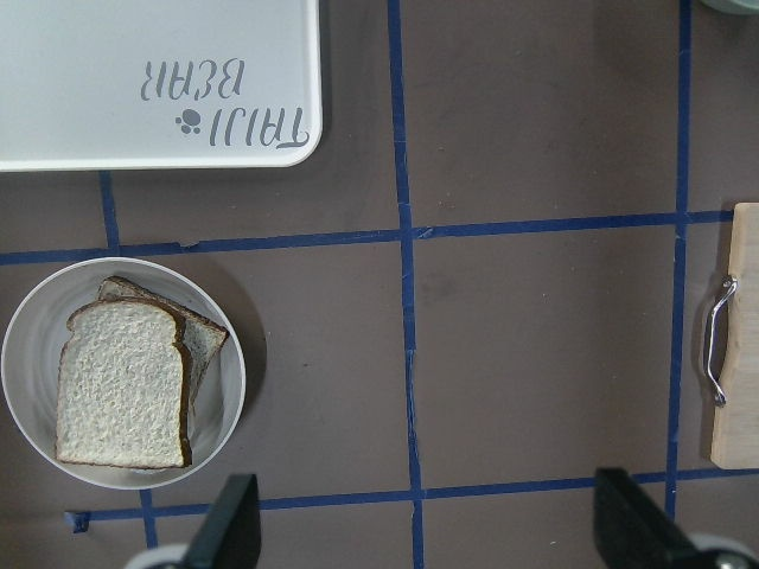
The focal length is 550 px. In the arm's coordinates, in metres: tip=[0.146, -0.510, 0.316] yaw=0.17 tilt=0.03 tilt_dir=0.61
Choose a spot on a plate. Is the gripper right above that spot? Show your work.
Plate: at (38, 332)
Going straight down, the gripper lands at: (385, 316)
Offset right in the picture: about -0.291 m
Offset up in the picture: about -0.003 m
Picture right, in the arm's axes = (cos(yaw), sin(yaw)) = (cos(0.17), sin(0.17)) = (0.986, 0.169)
Picture up, in the arm's axes = (-sin(yaw), cos(yaw)) = (-0.169, 0.986)
Move = offset right * picture right + offset up * picture up = -0.291 * (0.986, 0.169) + (-0.003) * (-0.169, 0.986) = (-0.286, -0.052) m
Target = tip + move = (0.146, -0.510) + (-0.286, -0.052) = (-0.140, -0.562) m
Distance to move = sqrt((-0.286)^2 + (-0.052)^2) = 0.291 m
Lined up (within 0.02 m)? 0.291 >= 0.02, so no
